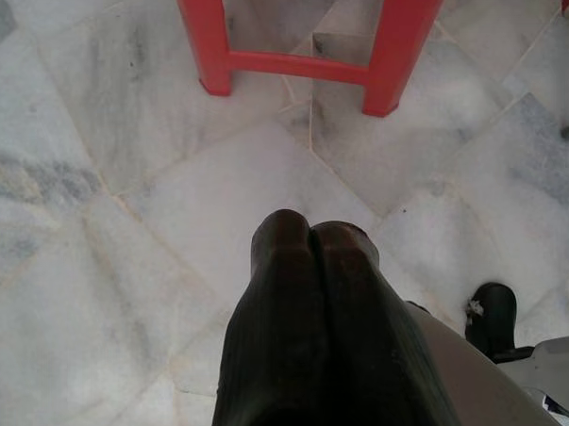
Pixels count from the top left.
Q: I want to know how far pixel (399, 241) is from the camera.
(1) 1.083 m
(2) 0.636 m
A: 2
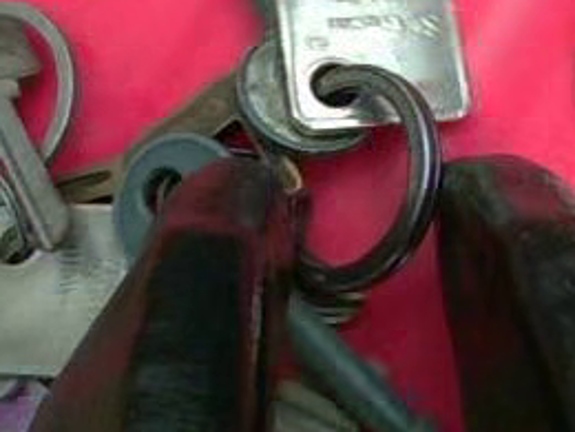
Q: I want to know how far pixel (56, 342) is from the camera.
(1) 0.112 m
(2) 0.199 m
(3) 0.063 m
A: 1
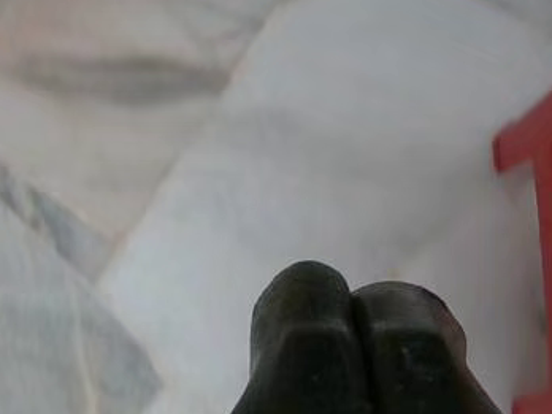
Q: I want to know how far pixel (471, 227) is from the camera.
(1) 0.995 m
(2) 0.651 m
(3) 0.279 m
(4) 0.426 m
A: 2
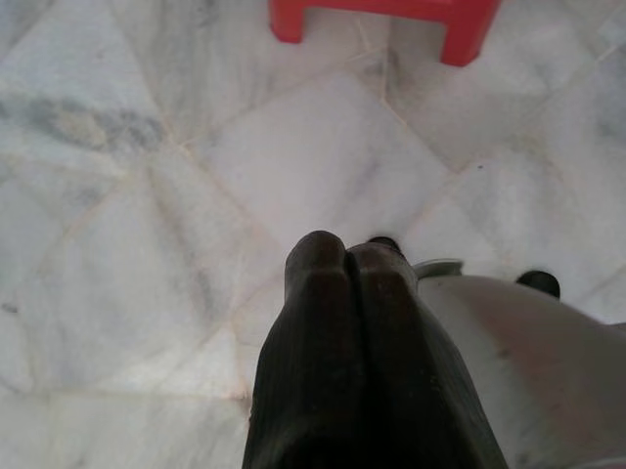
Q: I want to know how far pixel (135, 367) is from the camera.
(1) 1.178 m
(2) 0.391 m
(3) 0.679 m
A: 3
